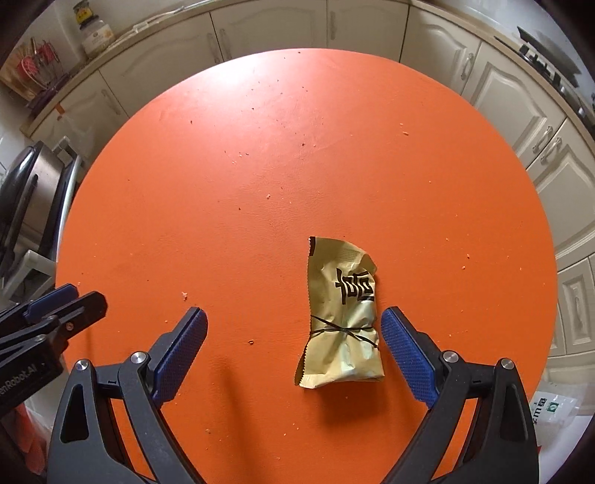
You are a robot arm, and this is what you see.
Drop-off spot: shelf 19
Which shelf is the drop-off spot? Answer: Shelf 19.
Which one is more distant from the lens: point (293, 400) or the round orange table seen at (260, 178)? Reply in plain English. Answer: My answer is the round orange table seen at (260, 178).
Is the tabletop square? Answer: No, the tabletop is round.
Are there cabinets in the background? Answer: Yes, there are.
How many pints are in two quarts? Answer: Four pints.
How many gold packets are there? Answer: Just one.
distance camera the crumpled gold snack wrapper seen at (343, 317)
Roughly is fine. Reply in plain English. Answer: 10 centimeters from the camera.
